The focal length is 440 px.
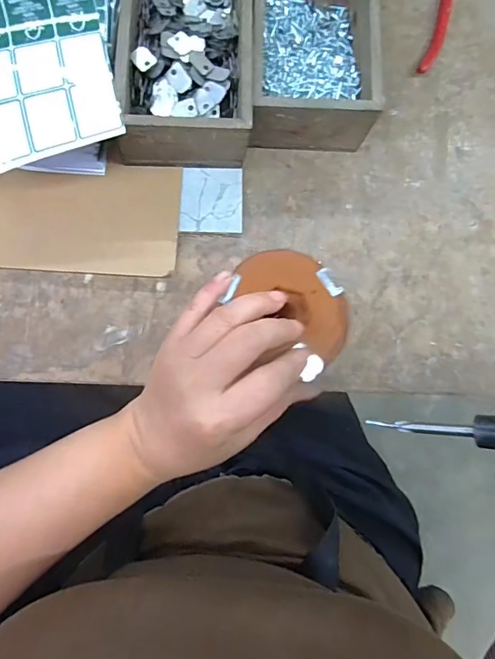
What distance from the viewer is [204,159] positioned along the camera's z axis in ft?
1.145

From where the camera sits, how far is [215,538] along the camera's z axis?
0.970 feet

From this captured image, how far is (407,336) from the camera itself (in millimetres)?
374

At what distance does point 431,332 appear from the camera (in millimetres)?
378

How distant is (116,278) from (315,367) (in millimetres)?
187

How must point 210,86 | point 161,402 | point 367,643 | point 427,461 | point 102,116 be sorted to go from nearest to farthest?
point 367,643
point 161,402
point 102,116
point 210,86
point 427,461

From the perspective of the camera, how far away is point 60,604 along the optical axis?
21.4 centimetres

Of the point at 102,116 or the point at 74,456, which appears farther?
the point at 102,116

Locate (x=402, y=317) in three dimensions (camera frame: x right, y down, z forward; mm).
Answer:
(125, -12, 376)

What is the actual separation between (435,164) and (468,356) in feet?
0.551

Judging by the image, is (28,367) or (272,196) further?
(272,196)

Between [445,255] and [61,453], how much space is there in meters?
0.335

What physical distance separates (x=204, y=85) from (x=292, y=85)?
0.076 metres

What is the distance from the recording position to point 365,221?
15.12 inches

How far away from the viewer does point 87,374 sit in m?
0.345

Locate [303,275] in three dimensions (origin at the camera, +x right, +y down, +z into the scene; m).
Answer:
(0.034, -0.034, 0.273)

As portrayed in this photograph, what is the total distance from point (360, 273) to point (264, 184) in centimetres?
11.2

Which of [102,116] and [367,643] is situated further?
[102,116]

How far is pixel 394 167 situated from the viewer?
0.392m

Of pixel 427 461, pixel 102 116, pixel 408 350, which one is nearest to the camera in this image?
pixel 102 116

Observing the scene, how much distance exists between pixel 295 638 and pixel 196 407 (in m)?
0.104

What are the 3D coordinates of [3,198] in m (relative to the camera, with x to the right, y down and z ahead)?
(-0.205, -0.110, 0.344)

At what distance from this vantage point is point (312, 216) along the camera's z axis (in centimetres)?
38.1
